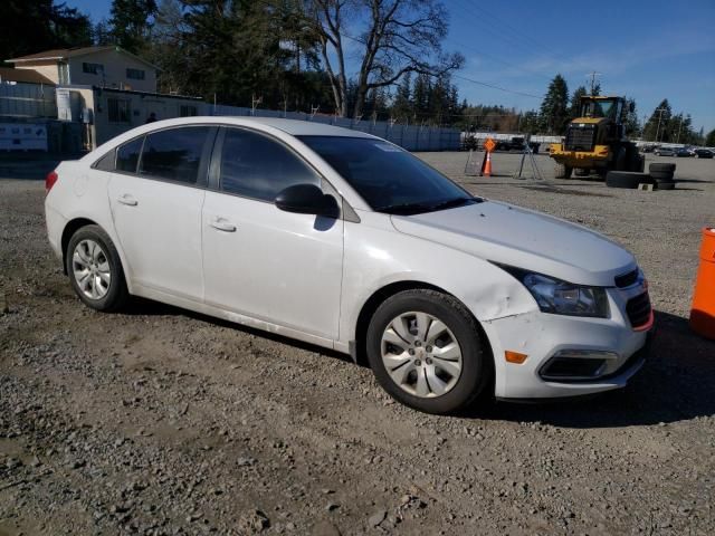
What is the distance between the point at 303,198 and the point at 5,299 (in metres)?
3.13

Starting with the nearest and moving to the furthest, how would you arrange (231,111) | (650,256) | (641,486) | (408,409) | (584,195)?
(641,486) < (408,409) < (650,256) < (584,195) < (231,111)

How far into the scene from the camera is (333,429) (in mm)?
3273

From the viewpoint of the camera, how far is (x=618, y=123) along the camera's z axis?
23969mm

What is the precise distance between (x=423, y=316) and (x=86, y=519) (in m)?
1.89

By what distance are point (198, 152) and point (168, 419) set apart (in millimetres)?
1990

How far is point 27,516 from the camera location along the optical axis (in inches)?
96.1

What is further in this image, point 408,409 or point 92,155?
point 92,155

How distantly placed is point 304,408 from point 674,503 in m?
1.94

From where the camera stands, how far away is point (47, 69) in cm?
4334

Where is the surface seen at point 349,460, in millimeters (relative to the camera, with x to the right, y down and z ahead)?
(-42, 963, 2977)

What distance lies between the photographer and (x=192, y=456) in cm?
294

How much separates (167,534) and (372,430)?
1.24 m

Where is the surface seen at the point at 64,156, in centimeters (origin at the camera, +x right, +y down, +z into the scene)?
(-1105, -419, 2245)

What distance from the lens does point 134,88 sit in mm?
47250

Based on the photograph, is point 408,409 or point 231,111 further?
point 231,111

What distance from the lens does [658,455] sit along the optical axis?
316 cm

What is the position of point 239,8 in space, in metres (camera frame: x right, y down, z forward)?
(-11.68, -25.73, 59.03)

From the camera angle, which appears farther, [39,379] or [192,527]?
[39,379]

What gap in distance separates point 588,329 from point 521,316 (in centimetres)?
37

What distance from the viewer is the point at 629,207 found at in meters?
14.5

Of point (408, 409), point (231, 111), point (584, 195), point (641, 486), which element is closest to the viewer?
point (641, 486)

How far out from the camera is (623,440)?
3.29 metres
